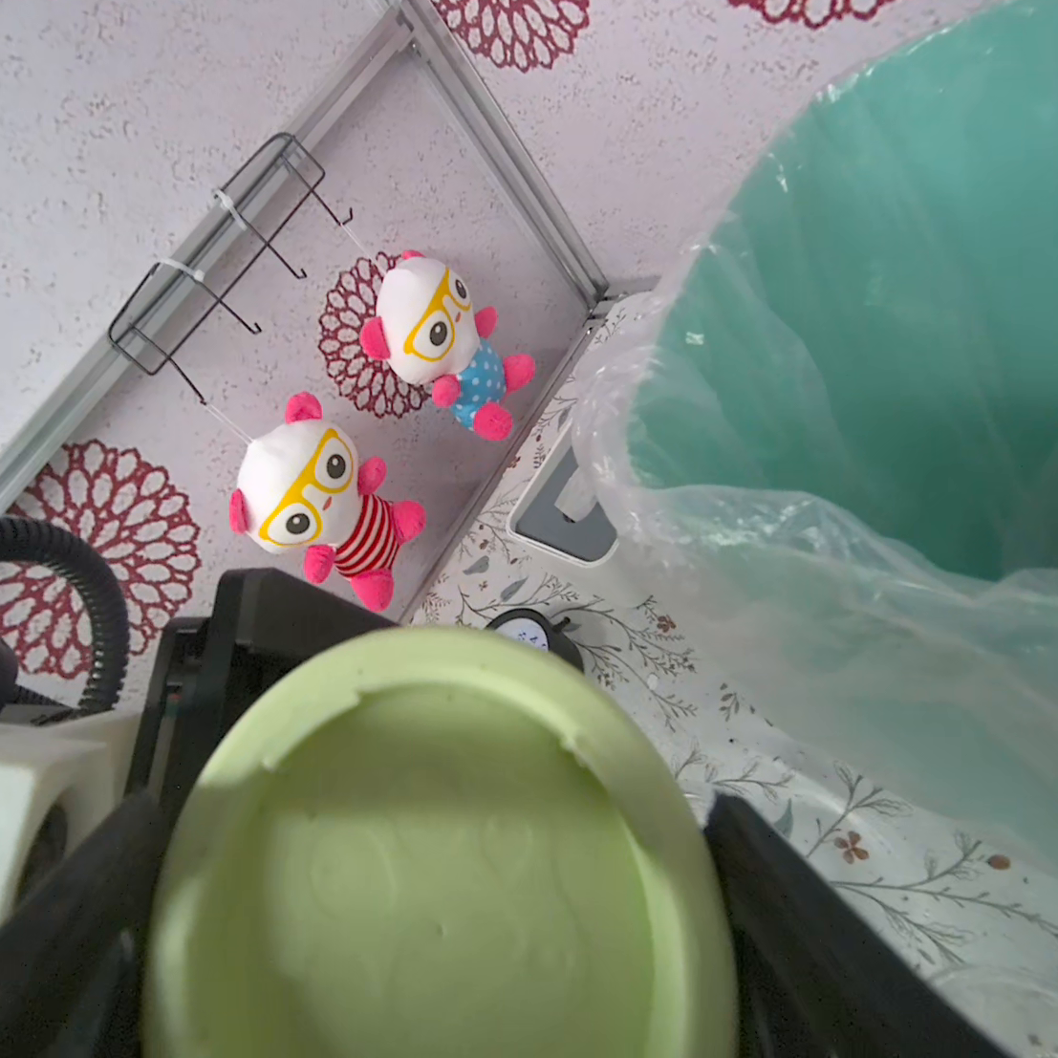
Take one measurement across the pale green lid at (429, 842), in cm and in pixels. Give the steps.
Physical size ≈ 6.7 cm
Edge pixels: (172, 842), (702, 842)
Size in the image = 702 − 172 = 530 px
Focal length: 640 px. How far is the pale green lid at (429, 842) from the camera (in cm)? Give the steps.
Distance = focal length × physical size / size in the image = 640 × 6.7 / 530 = 8.1 cm
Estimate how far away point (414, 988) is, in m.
0.082
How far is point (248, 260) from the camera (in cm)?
61.4
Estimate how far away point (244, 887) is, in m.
0.084
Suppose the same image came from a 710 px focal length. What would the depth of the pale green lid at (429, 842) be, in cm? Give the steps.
Distance = focal length × physical size / size in the image = 710 × 6.7 / 530 = 9.0 cm
